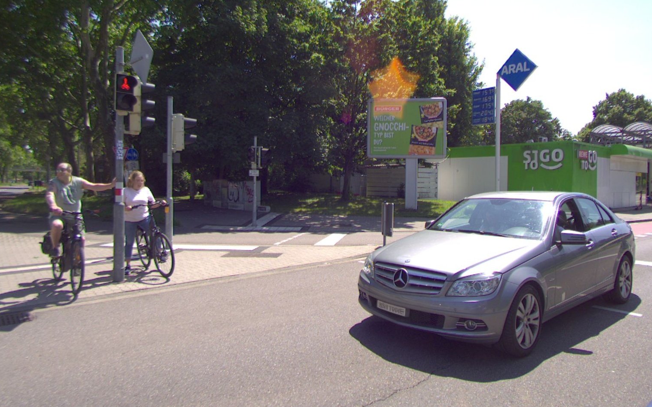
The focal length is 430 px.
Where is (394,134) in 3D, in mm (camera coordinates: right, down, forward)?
(3382, -3256, 20898)

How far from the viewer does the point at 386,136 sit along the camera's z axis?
68.7ft

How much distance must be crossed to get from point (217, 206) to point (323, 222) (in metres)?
8.07

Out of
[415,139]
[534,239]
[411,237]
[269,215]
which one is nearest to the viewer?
[534,239]

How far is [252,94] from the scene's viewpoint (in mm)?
19304

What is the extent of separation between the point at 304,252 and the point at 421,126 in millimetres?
13181

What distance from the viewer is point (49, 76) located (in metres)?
34.0

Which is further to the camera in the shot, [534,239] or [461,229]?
[461,229]

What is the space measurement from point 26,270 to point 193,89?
14085 mm

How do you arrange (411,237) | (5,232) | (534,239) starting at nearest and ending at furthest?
(534,239) < (411,237) < (5,232)

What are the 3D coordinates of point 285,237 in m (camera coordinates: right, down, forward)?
(-1.22, 0.97, 12.90)

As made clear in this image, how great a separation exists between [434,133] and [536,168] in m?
7.57

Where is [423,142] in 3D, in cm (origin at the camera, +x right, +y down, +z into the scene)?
(477, -285, 2077)

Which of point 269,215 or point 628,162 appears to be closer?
point 269,215

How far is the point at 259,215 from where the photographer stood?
759 inches

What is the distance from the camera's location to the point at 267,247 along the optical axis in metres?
10.3

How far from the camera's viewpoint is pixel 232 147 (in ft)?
63.0

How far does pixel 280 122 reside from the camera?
1935cm

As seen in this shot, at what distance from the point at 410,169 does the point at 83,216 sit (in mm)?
16360

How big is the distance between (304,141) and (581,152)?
15011 millimetres

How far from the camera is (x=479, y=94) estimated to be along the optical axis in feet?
74.5

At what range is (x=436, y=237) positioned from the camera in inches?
188
